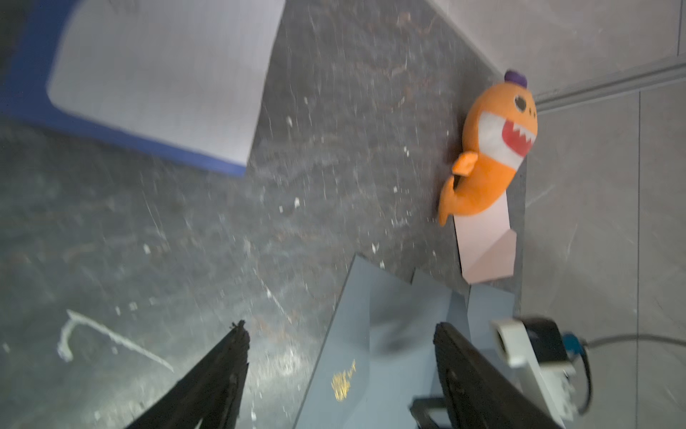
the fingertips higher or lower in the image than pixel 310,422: higher
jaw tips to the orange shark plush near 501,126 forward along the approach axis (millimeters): 283
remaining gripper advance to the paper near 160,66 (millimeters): 121
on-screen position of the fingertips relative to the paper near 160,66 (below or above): below
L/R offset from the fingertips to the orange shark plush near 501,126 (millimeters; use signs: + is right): +223
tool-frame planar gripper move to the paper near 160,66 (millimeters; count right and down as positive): (-122, -93)
